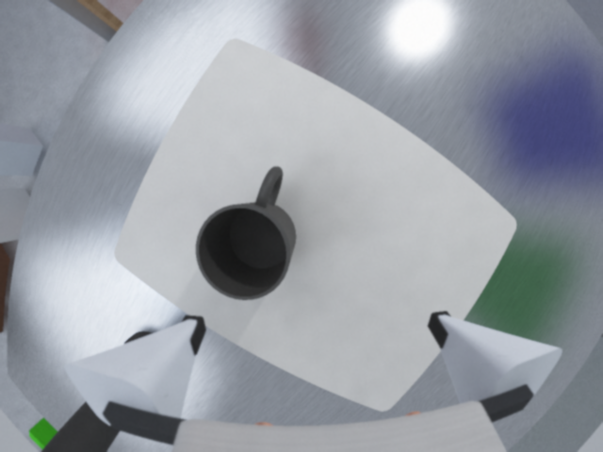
Operator: Distance of the point at 339,346 from the lens? In inches, please. No need to be exact. Tell me briefly.
Robot: Somewhere near 12 inches.
Operator: Find the real distance, not the image one, between the mug near 248,244 and the point at 403,196. In inches, please. No need to be exact. Tell me briefly.
Robot: ~7 inches
Operator: The point at 339,346 and the point at 32,369: distance? In inches, please. No need to be exact. Tell me briefly.
Robot: Approximately 27 inches.
Operator: Let me know the depth of the mug near 248,244. In inches, please. No need to be exact. Tell me briefly.
Robot: Roughly 12 inches.
Operator: How far are the point at 463,287 and the point at 552,95 from each other? In inches, please. No need to be exact. Tell me briefly.
Robot: I'd say 13 inches.
Operator: what depth is the point at 32,369 at
In inches, please. No need to be exact. Tell me briefly.
Robot: The point at 32,369 sits about 14 inches away.
Operator: Can you estimate how far the point at 378,166 is from the point at 288,137? In inches, please. No need to be exact. Tell me briefly.
Robot: My estimate is 4 inches.
Operator: Estimate the camera's range to the point at 288,137. In inches, please. No need to be exact. Tell me briefly.
Robot: Looks like 11 inches.
